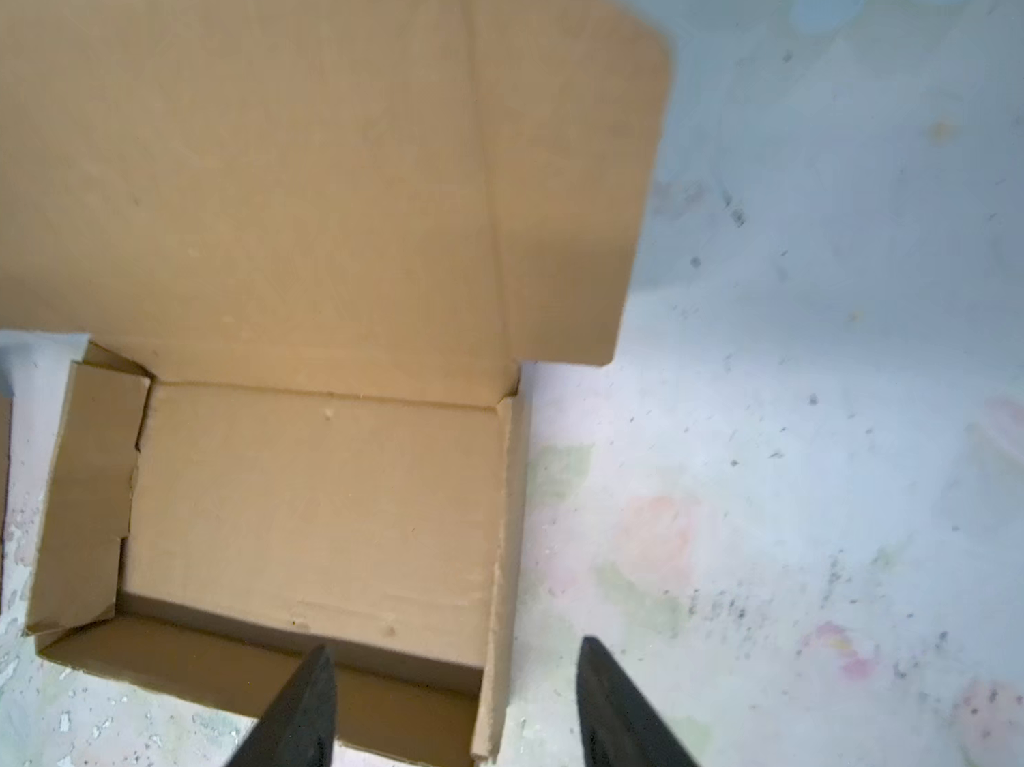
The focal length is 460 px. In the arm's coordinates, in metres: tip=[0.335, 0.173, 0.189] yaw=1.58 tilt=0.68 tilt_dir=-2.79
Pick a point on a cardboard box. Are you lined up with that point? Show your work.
Cardboard box: pixel (313, 184)
Spot straight below the gripper: (525, 549)
Offset right in the image ≈ -0.054 m
Offset up in the image ≈ 0.128 m
Image right, in the arm's axes = (cos(yaw), sin(yaw)) = (cos(1.58), sin(1.58)) = (-0.009, 1.000)
Image up, in the arm's axes = (-sin(yaw), cos(yaw)) = (-1.000, -0.009)
Move = offset right * image right + offset up * image up = -0.054 * (-0.009, 1.000) + 0.128 * (-1.000, -0.009) = (-0.128, -0.055) m
Goal = tip + move = (0.335, 0.173) + (-0.128, -0.055) = (0.207, 0.118) m
Length of the move = sqrt((-0.128)^2 + (-0.055)^2) = 0.139 m
Lined up (within 0.02 m)? 0.139 >= 0.02, so no
